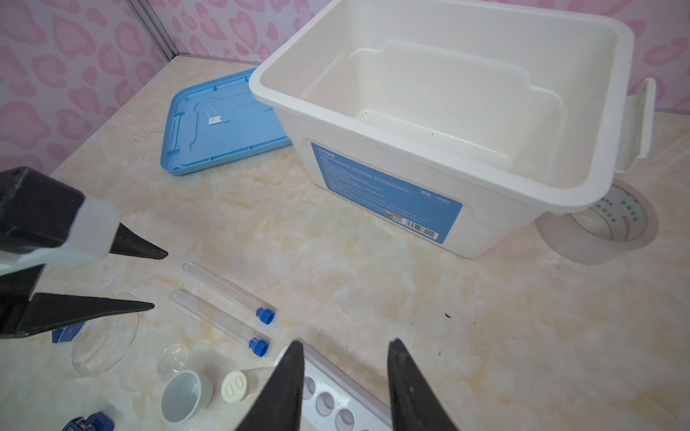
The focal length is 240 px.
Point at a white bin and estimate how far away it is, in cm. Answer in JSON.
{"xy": [449, 110], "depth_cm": 37.8}
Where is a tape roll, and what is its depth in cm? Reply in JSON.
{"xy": [583, 244], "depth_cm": 27.7}
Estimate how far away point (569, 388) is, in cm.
24.5
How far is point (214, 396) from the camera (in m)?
0.280
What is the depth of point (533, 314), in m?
0.279
